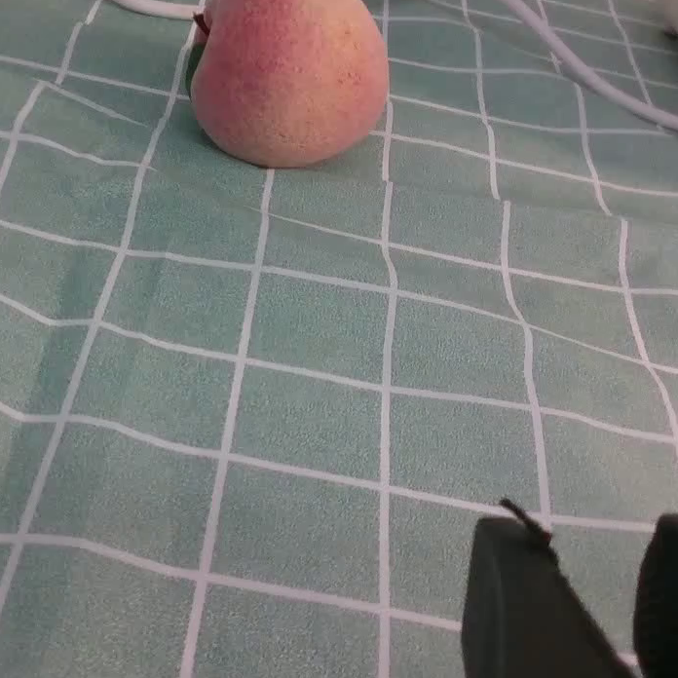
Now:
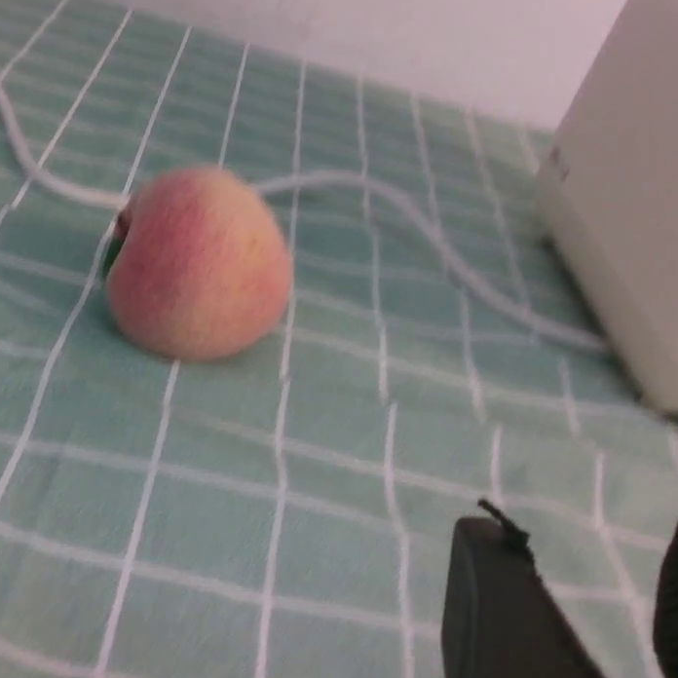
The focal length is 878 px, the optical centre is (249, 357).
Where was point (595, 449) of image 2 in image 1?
out of view
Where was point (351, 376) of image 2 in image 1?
[457, 176]
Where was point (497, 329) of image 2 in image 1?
[615, 121]
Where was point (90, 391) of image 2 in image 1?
[185, 198]
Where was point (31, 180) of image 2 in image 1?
out of view
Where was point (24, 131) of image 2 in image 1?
out of view
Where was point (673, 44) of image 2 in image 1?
out of view
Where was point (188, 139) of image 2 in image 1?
out of view
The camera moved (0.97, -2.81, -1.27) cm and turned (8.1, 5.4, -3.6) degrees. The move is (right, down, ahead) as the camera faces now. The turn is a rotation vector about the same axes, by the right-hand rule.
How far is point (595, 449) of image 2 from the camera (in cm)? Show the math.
In image 1: out of view, so can't triangulate
Depth ≈ 41.2 cm
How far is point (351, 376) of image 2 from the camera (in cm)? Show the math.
In image 1: (457, 176)
Lens distortion: small
Corrected for the turn = (457, 176) rotated by (-8.1, -5.4, 3.6) degrees = (375, 315)
Parallax in y = 315 - 376 = -61 px
Pixels from centre = 315 - 357 = -42 px
Depth = (focal length · move down - pixels from centre · move ahead) / parallax = (878 · (-2.81) - (-42) · (-1.27)) / (-61) = (-2467.18 - 53.34) / (-61) = -2520.52 / (-61) = 41.3 cm
